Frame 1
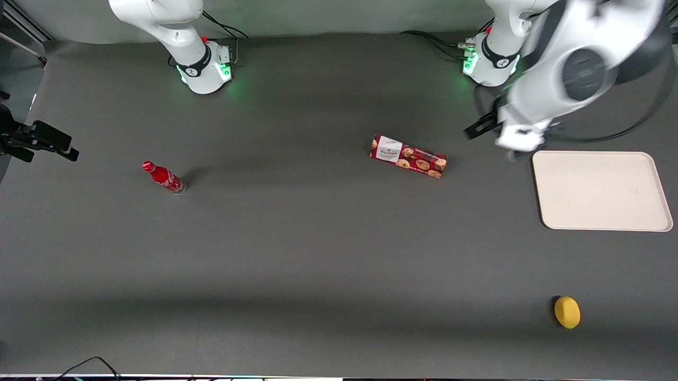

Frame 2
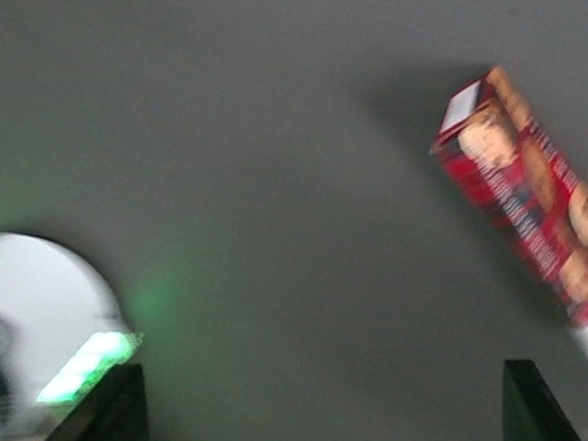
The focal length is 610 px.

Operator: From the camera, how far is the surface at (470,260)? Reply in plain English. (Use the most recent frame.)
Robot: The surface at (470,260) has a depth from the camera of 46.9 centimetres.
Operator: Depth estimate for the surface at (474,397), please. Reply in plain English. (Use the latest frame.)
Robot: The z-distance from the camera to the surface at (474,397) is 52.2 centimetres.
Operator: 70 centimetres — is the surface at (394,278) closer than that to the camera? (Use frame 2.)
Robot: Yep
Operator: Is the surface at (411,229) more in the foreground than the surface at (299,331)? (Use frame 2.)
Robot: Yep
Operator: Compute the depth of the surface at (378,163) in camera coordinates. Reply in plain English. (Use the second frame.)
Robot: Measured from the camera, the surface at (378,163) is 45.8 centimetres away.
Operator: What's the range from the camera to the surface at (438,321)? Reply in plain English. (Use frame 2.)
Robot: The estimated depth of the surface at (438,321) from the camera is 50.3 centimetres.
